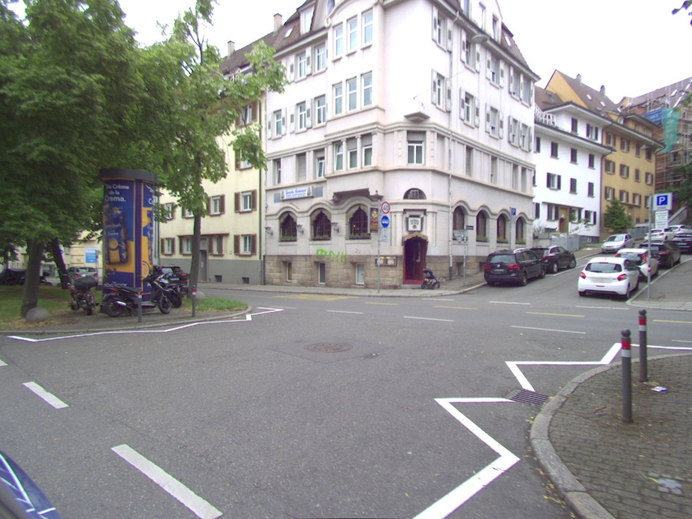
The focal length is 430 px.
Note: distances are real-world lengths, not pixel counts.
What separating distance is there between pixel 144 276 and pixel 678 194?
59.9 meters

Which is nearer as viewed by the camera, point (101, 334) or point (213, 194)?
point (101, 334)

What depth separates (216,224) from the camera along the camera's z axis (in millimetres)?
32539

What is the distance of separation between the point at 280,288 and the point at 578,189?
3532 centimetres

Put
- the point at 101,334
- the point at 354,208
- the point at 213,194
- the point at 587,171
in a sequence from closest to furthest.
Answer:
the point at 101,334 → the point at 354,208 → the point at 213,194 → the point at 587,171

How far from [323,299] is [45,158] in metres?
13.5

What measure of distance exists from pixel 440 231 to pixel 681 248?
20.1m

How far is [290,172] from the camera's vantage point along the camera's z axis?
2732 centimetres

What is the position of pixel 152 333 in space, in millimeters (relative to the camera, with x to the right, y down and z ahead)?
(-4637, 1727, 10441)

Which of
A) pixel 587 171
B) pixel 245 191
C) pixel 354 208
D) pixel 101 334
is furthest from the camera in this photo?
pixel 587 171

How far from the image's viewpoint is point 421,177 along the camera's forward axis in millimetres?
21886

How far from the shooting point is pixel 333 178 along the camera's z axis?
77.2 feet

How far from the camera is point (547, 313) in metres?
13.2

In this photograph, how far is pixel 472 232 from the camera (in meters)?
27.1

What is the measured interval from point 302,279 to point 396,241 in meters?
7.29

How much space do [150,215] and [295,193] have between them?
926 cm

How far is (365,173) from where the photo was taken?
21.9m

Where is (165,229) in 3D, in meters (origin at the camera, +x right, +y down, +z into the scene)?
(-15.63, -2.53, 37.78)

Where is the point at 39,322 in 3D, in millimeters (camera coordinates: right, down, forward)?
(-8413, 1692, 12020)

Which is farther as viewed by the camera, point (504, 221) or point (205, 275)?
point (205, 275)

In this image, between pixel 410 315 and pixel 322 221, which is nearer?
pixel 410 315

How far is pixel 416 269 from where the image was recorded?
72.3 ft

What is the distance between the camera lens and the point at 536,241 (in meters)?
34.7
